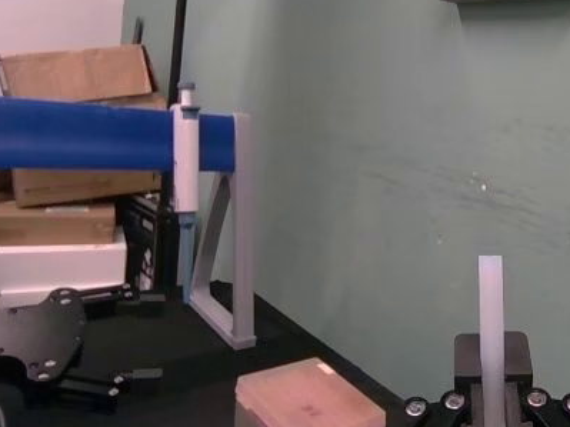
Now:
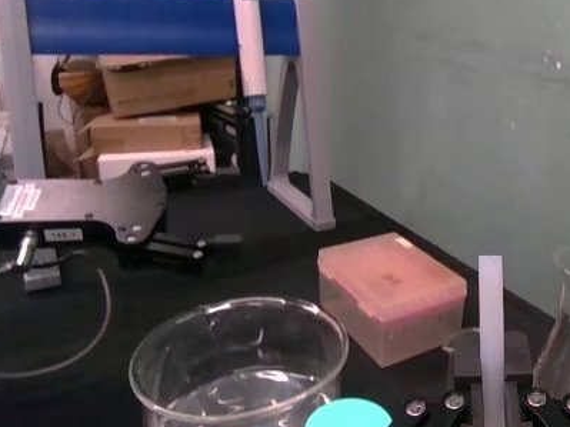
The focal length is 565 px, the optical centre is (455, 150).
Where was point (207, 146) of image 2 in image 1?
[120, 240]
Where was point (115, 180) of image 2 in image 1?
[30, 309]
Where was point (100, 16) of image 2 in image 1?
[34, 130]
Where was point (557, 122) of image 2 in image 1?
[481, 240]
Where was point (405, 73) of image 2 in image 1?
[336, 181]
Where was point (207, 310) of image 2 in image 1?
out of view
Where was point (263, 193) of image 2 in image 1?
[183, 311]
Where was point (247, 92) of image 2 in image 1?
[178, 208]
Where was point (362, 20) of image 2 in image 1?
[297, 126]
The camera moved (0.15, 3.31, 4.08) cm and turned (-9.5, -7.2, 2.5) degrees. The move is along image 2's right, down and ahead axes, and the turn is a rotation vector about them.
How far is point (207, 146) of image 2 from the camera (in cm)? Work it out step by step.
Same point in image 1: (120, 240)
Lens distortion: small
With the camera's turn undone = (120, 240) rotated by (9.5, 7.2, -2.5) degrees = (215, 155)
Disparity in y = 155 - 146 = 9 px, too small to triangulate
Depth ≈ 175.2 cm
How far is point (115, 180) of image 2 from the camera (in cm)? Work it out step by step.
Same point in image 1: (30, 309)
Lens distortion: too large to triangulate
Depth ≈ 40.4 cm
